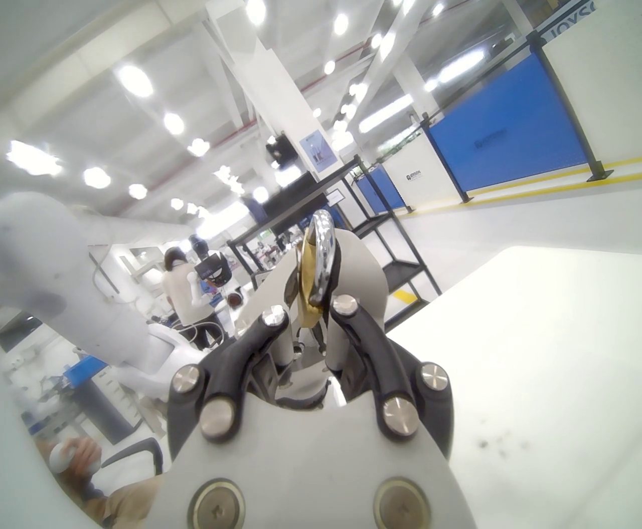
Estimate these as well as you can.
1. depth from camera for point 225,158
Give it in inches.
It's roughly 225.6in from the lens.
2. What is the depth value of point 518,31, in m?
Estimated at 4.114m.
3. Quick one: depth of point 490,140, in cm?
Estimated at 227.1cm.
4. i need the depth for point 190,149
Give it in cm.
Somewhere near 500.5cm.
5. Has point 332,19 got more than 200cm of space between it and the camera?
Yes.
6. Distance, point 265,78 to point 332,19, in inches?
They're about 78.4in apart.
